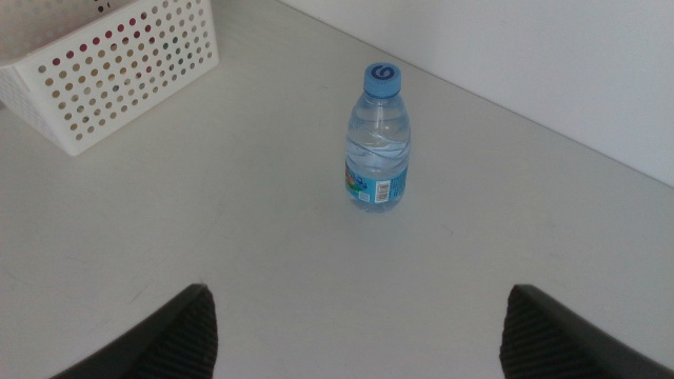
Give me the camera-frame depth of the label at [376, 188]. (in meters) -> Approximately 0.477 meters
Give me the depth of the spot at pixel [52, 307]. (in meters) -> Approximately 0.454 meters
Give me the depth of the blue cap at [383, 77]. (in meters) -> Approximately 0.407 meters
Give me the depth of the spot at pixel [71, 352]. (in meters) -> Approximately 0.426 meters
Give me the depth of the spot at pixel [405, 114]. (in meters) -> Approximately 0.442 meters
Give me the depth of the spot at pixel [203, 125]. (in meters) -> Approximately 0.613 meters
